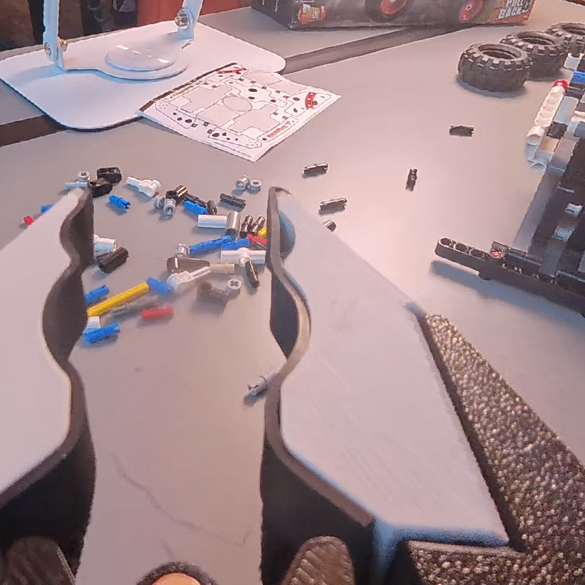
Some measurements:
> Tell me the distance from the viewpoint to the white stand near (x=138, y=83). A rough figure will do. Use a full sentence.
Looking through the camera, the white stand near (x=138, y=83) is about 436 millimeters away.
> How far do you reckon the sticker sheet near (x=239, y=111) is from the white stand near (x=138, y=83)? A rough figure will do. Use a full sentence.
distance from the sticker sheet near (x=239, y=111) to the white stand near (x=138, y=83) is roughly 97 millimeters
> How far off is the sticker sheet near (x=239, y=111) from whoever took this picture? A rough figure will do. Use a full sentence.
The camera is separated from the sticker sheet near (x=239, y=111) by 413 millimeters.
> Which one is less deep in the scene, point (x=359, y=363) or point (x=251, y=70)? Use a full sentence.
Looking at point (x=359, y=363) and point (x=251, y=70), the camera sits closer to point (x=359, y=363).
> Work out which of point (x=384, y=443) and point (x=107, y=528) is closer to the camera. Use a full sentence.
Of point (x=384, y=443) and point (x=107, y=528), nearest the camera position is point (x=384, y=443).
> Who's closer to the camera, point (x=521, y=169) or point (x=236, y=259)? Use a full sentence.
Comparing point (x=521, y=169) with point (x=236, y=259), the nearer to the camera is point (x=236, y=259).
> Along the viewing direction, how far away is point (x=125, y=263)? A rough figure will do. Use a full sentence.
The camera's distance to point (x=125, y=263) comes out to 282 millimeters.
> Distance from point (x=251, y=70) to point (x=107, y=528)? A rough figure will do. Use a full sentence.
The segment joining point (x=107, y=528) and point (x=251, y=70) has a length of 393 millimeters.
